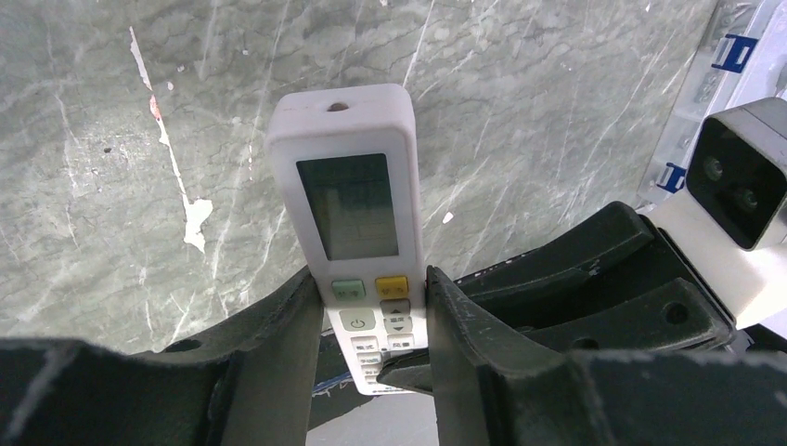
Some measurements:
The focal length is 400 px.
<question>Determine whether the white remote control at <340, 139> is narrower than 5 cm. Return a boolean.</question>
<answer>true</answer>
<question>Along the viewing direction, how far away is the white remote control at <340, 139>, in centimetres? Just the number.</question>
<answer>9.1</answer>
